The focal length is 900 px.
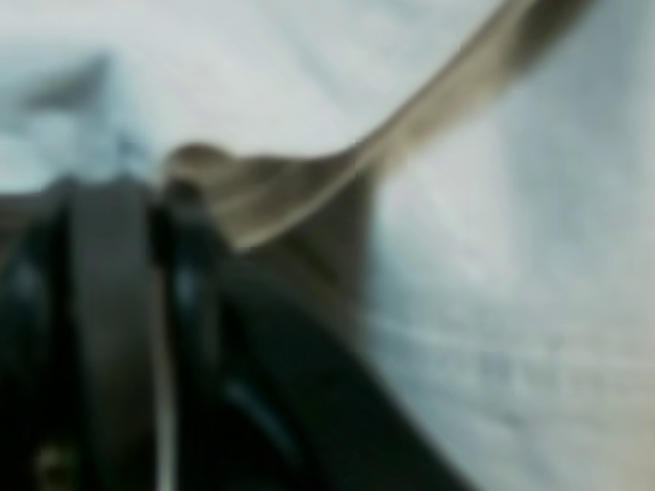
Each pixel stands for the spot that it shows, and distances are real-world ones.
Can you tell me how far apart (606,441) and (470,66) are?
5.6 cm

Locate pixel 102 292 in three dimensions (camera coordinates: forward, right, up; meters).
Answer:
(0.093, -0.024, -0.005)

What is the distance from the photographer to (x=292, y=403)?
0.08 m

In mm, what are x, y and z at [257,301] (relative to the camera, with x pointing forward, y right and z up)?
(96, -8, -6)

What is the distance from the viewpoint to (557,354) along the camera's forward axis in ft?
0.39

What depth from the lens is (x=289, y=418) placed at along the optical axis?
0.08m

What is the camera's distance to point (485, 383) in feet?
0.39

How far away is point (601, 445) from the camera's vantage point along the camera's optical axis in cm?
11.6

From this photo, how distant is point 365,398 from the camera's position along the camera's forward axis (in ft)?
0.27

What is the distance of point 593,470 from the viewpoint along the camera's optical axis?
0.12 meters

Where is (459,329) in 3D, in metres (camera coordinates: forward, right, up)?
(0.120, 0.016, -0.011)

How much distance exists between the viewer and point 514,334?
0.12 m

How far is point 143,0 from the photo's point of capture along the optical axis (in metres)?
0.14
